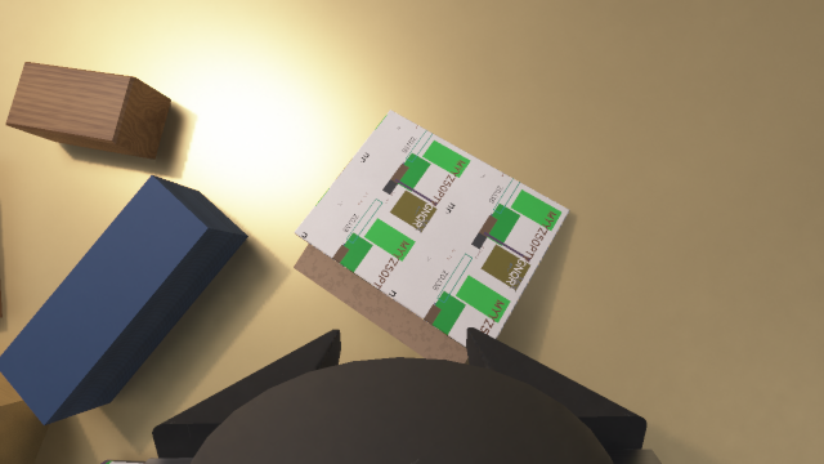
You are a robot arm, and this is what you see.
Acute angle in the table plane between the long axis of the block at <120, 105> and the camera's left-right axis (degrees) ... 12
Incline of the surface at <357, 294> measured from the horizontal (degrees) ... 0
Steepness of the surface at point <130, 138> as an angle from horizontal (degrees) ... 90
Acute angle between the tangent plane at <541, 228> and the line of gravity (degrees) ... 77
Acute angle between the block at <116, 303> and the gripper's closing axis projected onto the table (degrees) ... 49
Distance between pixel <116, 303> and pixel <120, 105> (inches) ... 4.1
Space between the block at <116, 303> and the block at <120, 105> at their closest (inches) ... 1.4
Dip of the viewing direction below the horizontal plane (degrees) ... 79
